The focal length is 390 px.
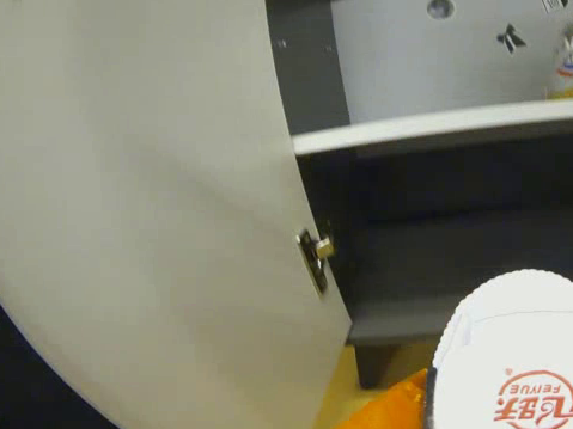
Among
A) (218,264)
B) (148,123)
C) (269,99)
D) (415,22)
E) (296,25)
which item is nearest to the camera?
(148,123)

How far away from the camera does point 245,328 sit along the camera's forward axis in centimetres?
22.2

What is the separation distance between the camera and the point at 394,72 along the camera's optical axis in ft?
1.633

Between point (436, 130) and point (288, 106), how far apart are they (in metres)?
0.129

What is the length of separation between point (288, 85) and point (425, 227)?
29.6 cm

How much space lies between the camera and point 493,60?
438 millimetres

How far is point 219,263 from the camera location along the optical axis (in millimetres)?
214

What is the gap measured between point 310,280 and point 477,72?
403 mm

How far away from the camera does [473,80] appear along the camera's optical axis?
46.1 cm

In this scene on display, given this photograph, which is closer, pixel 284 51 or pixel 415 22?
pixel 284 51

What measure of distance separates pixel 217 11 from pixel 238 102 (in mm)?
72

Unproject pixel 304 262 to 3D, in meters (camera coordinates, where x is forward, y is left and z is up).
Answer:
(0.301, -0.013, -0.042)

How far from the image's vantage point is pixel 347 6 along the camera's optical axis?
0.479m

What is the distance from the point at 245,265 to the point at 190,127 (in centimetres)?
9.7

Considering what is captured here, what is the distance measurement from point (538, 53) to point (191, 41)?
0.476 metres

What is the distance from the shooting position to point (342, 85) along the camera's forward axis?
0.523m

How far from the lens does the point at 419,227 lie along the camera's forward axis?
49.8 centimetres

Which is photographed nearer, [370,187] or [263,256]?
[263,256]

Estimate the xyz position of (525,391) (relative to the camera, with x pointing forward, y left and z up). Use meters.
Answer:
(0.076, -0.057, -0.055)

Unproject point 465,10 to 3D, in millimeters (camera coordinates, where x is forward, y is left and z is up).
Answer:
(420, -216, 329)

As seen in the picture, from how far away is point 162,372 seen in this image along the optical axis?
0.159 m

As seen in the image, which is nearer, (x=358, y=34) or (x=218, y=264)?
(x=218, y=264)

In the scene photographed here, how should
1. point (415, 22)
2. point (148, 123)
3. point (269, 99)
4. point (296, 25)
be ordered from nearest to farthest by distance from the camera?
point (148, 123), point (269, 99), point (296, 25), point (415, 22)
